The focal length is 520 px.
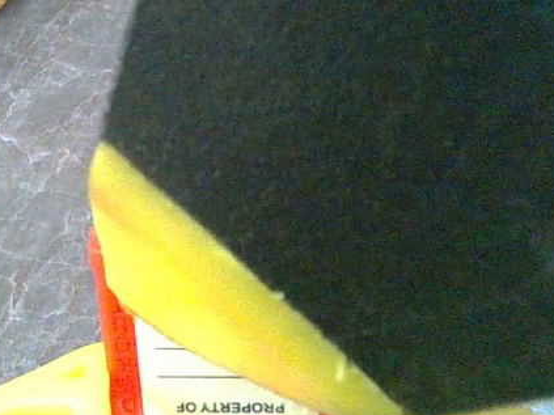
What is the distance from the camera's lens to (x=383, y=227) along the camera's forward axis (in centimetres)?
3.8

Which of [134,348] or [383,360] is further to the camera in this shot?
[134,348]

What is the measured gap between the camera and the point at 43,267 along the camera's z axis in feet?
0.962

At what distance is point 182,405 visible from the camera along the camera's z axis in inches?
2.86

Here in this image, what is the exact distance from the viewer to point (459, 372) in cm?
4.2

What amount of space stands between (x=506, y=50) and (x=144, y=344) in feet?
0.186

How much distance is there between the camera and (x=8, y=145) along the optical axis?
332mm

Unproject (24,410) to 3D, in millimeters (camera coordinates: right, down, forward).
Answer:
(-34, 27, 67)

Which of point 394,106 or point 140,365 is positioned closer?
point 394,106

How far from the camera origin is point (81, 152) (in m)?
0.326

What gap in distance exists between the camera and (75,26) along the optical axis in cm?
37.6

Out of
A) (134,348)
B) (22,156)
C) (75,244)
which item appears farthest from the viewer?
(22,156)

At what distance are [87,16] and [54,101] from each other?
82mm

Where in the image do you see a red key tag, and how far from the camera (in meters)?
(224, 414), 0.072 meters

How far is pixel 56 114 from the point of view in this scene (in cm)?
34.1

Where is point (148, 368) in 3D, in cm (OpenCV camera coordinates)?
(-1.8, 2.2, 7.0)
